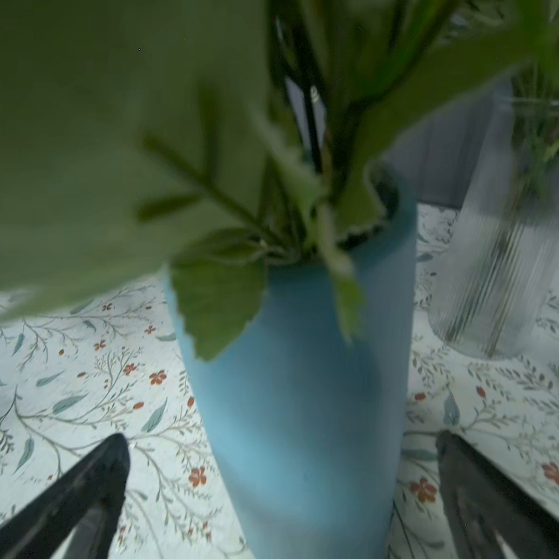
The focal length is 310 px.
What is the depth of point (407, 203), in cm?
7.9
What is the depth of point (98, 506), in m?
0.073
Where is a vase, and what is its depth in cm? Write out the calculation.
Position in the image: (541, 144)
Edge pixels: (469, 356), (555, 99)
Size in the image = sqrt((555 - 469)^2 + (356 - 99)^2) = 271 px
True size: about 19.1 cm
Depth = focal length * true size / size in the image = 310 * 19.1 / 271 = 21.8 cm
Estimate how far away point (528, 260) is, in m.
0.233
